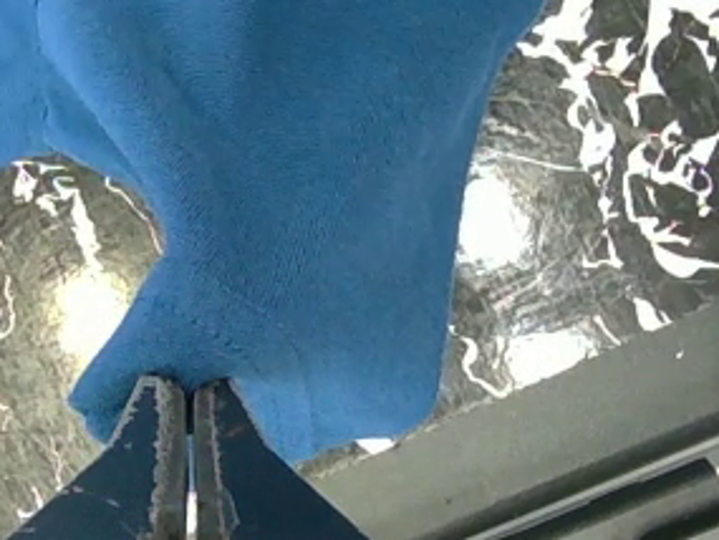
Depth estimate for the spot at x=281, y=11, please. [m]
0.224m.
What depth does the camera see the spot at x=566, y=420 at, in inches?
12.2in.
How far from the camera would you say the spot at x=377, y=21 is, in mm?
231mm.
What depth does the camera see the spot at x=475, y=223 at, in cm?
28.8cm.
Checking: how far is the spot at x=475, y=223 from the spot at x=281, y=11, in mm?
93mm.
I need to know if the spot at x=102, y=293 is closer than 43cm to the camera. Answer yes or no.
Yes.
